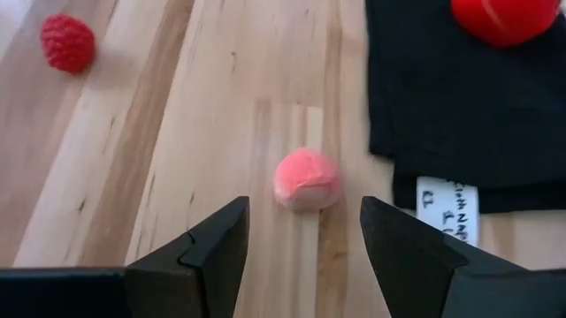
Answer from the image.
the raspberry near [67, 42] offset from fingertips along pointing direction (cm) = 5.7
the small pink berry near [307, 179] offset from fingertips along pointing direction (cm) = 1.7
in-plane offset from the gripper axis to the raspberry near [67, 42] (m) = left: 0.119 and up: 0.063
